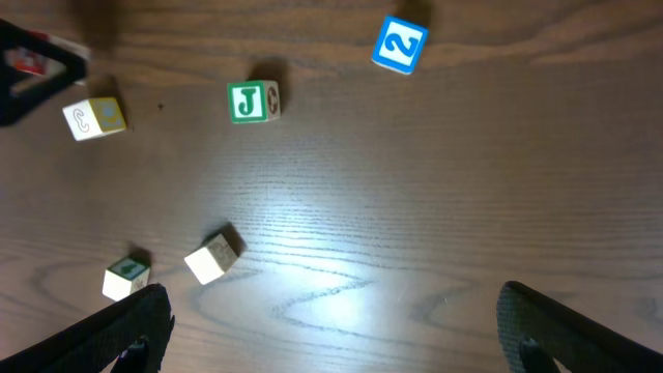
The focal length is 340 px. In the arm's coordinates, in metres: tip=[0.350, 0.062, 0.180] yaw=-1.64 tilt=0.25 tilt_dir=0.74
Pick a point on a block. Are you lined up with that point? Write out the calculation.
Block: at (399, 46)
Where the gripper would land: (373, 169)
Offset right in the picture ≈ 0.016 m
Offset up in the picture ≈ 0.090 m
Picture right, in the arm's axes = (cos(yaw), sin(yaw)) = (cos(-1.64), sin(-1.64)) = (-0.069, -0.998)
Picture up, in the arm's axes = (-sin(yaw), cos(yaw)) = (0.998, -0.069)
Move = offset right × picture right + offset up × picture up = 0.016 × (-0.069, -0.998) + 0.090 × (0.998, -0.069) = (0.089, -0.022) m
Target = tip + move = (0.350, 0.062) + (0.089, -0.022) = (0.439, 0.040) m
Distance to move = √(0.089² + (-0.022)²) = 0.092 m
Lined up (within 0.02 m)? 0.092 ≥ 0.02, so no
